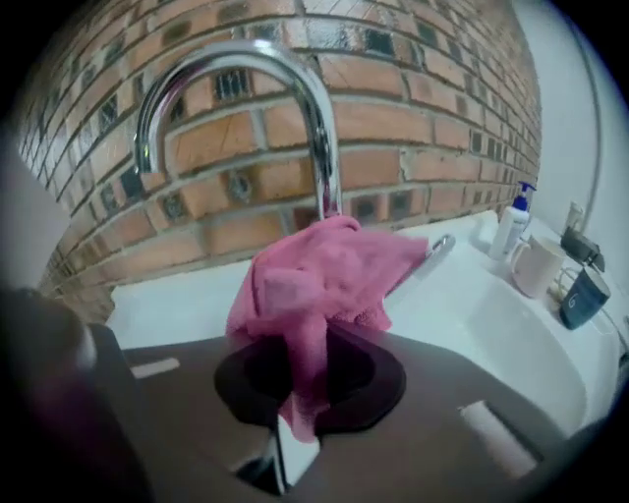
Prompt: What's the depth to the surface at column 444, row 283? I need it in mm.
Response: 179

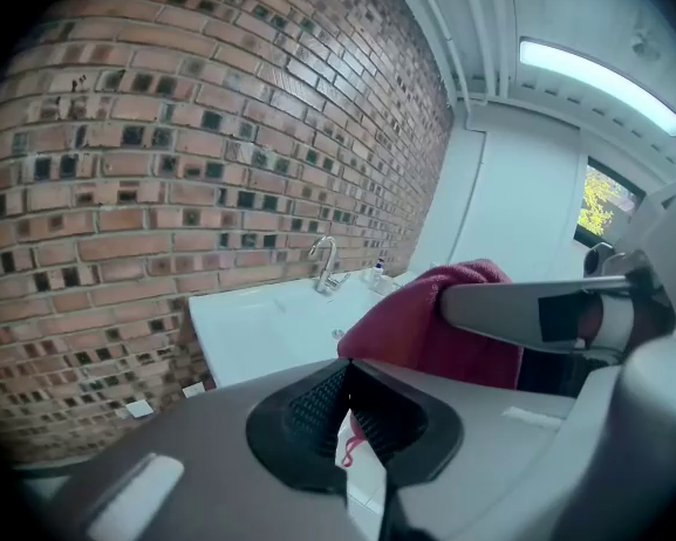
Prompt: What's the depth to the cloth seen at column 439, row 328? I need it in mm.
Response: 98

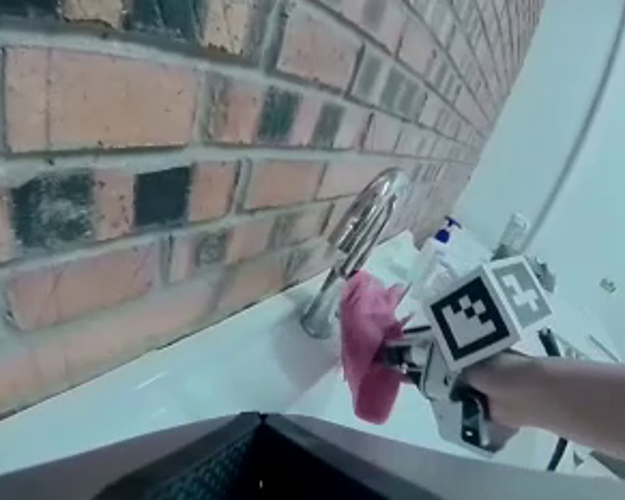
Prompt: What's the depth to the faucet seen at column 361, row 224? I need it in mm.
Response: 266

